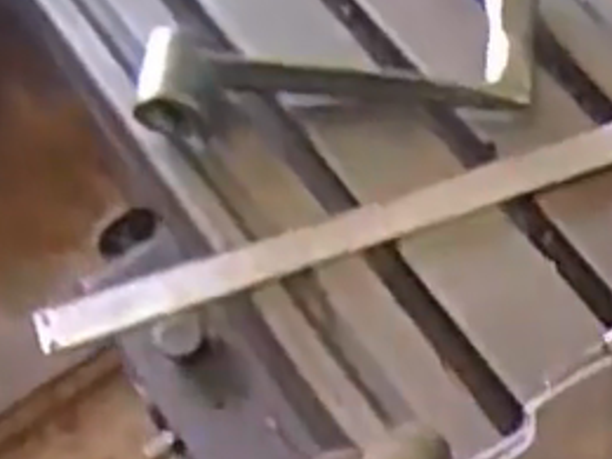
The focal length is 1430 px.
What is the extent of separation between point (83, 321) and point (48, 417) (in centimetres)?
95.7

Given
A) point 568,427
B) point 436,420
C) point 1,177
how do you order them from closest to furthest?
point 568,427 → point 436,420 → point 1,177

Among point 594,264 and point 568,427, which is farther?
point 594,264

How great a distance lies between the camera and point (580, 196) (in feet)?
2.03

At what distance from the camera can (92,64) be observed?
694 millimetres

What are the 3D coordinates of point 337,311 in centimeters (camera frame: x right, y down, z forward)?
(1.4, 3.5, 60.7)

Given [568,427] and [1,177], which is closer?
[568,427]

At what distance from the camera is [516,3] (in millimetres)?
658

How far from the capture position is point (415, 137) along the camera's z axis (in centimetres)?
65.2

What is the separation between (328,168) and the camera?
25.50 inches

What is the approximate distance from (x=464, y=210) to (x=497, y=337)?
5.9cm

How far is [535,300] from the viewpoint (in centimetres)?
60.2

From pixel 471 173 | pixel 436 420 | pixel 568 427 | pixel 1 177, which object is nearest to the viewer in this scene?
pixel 568 427

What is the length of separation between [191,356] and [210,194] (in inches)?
3.42

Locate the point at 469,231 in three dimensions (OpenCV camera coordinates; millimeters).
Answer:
(71, 1, 617)

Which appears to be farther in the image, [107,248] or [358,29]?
[107,248]

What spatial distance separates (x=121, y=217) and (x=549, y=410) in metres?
0.43

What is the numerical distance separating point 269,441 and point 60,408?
0.90 meters

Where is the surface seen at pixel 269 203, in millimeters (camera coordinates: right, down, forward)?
(-16, -12, 642)

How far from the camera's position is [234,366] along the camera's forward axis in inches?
27.04

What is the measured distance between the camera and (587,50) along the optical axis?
67.3cm

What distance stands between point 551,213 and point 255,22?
0.18m

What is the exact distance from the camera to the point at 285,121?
661 millimetres
